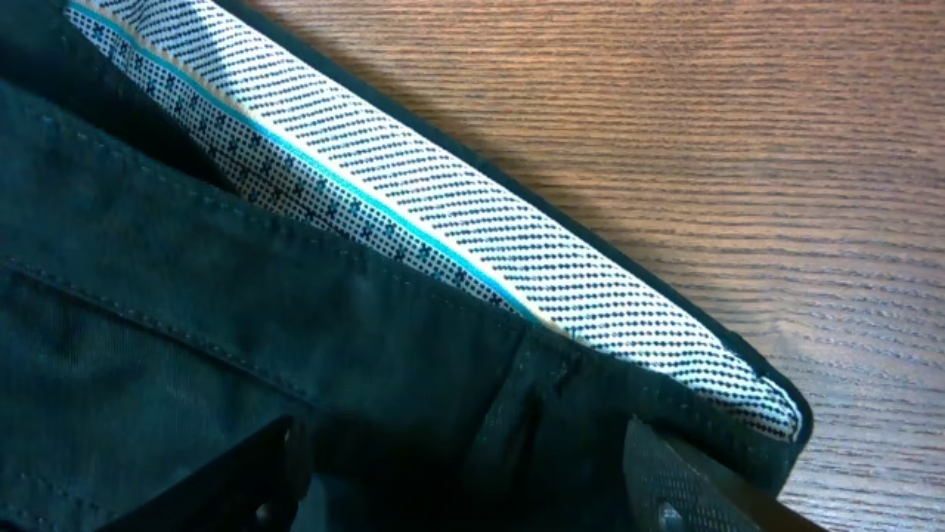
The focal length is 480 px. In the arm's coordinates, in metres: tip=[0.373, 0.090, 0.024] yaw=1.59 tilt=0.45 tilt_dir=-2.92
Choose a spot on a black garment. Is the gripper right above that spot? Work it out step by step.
Black garment: at (201, 318)
Where the gripper would land: (476, 407)
Offset right in the image ~ -0.077 m
Offset up in the image ~ 0.019 m
Image right, in the arm's axes = (cos(yaw), sin(yaw)) = (cos(1.59), sin(1.59)) = (-0.019, 1.000)
Image up, in the arm's axes = (-sin(yaw), cos(yaw)) = (-1.000, -0.019)
Move = offset right * image right + offset up * image up = -0.077 * (-0.019, 1.000) + 0.019 * (-1.000, -0.019) = (-0.018, -0.077) m
Target = tip + move = (0.373, 0.090) + (-0.018, -0.077) = (0.355, 0.013) m
Distance to move = sqrt((-0.018)**2 + (-0.077)**2) = 0.079 m
Lined up (within 0.02 m)? 0.079 >= 0.02, so no
